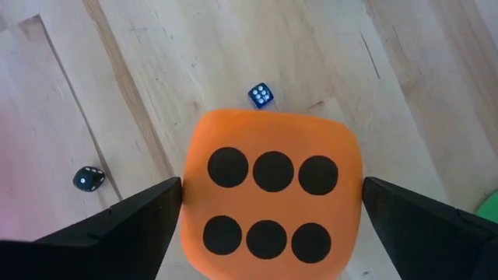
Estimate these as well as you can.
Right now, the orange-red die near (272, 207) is 0.009 m from the gripper tips.
